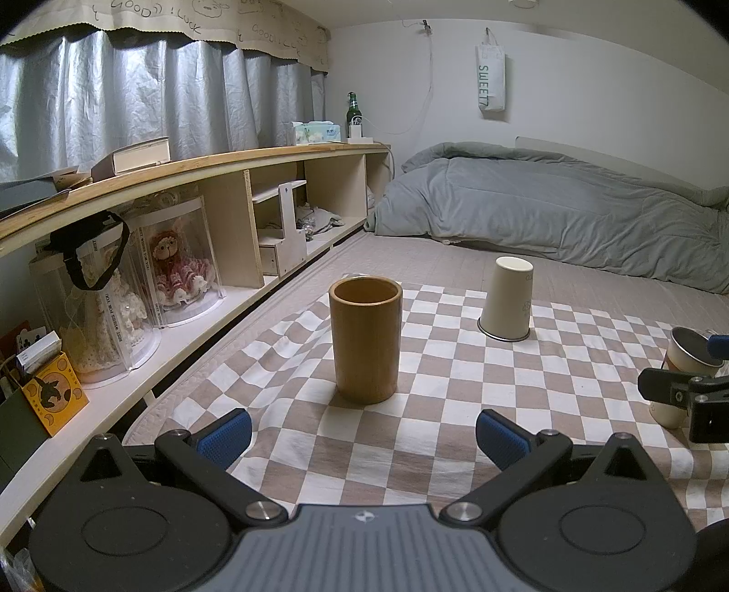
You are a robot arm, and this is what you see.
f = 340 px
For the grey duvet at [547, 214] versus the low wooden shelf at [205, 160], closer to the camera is the low wooden shelf.
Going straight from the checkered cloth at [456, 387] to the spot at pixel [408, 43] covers 153.7 cm.
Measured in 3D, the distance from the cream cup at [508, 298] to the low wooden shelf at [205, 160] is 50.9 cm.
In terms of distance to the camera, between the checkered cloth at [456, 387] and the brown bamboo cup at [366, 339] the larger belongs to the checkered cloth.
